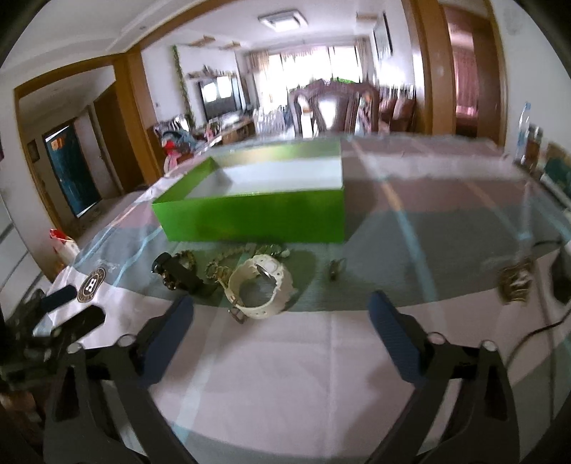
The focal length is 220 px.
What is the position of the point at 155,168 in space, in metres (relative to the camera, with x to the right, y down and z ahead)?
(-1.953, -0.983, 2.865)

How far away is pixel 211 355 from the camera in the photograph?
17.1 cm

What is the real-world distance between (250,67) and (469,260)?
21.551 feet

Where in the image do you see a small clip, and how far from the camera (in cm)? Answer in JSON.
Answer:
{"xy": [335, 270], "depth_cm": 23.0}

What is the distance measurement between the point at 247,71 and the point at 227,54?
2.947ft

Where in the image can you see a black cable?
(550, 326)

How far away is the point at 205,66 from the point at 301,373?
5175 millimetres

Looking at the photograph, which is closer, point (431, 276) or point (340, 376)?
point (340, 376)

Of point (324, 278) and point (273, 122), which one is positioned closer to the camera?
point (324, 278)

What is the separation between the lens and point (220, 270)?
0.784ft

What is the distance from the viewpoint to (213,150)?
81.5 cm

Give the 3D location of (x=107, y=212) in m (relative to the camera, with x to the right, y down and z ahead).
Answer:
(-2.994, -0.341, 2.886)

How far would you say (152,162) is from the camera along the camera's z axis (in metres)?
2.800

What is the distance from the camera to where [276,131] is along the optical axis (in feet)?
15.399

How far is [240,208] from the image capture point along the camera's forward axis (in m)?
0.258

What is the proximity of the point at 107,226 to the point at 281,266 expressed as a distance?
21.14 inches

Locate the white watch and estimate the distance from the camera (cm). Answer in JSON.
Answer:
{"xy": [259, 287], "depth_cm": 23.0}

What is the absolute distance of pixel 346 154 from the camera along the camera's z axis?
0.494 metres

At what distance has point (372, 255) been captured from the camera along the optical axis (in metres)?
0.238

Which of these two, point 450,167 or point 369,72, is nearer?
point 450,167
